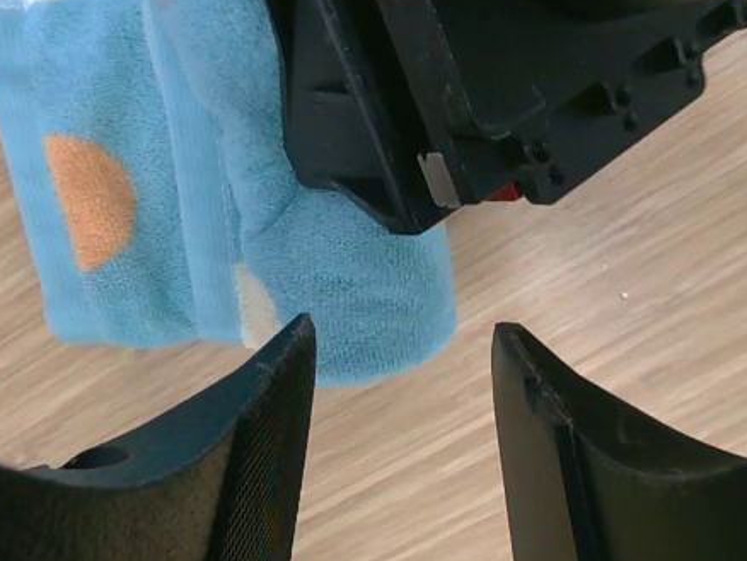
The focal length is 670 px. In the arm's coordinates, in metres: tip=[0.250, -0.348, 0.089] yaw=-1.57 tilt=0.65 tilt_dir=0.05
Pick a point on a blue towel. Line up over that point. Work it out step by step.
Blue towel: at (128, 55)
Where the gripper would land: (415, 287)
Error right in the image ≈ -0.086 m
Error up in the image ≈ 0.065 m
Image right, in the arm's axes = (cos(yaw), sin(yaw)) = (cos(-1.57), sin(-1.57)) = (0.001, -1.000)
Image up, in the arm's axes = (-sin(yaw), cos(yaw)) = (1.000, 0.001)
Move = error right × image right + error up × image up = -0.086 × (0.001, -1.000) + 0.065 × (1.000, 0.001) = (0.065, 0.086) m
Goal = tip + move = (0.250, -0.348) + (0.065, 0.086) = (0.315, -0.262) m
Length of the move = √(0.065² + 0.086²) = 0.108 m
Lined up to begin with (within 0.02 m)? 0.108 ≥ 0.02, so no
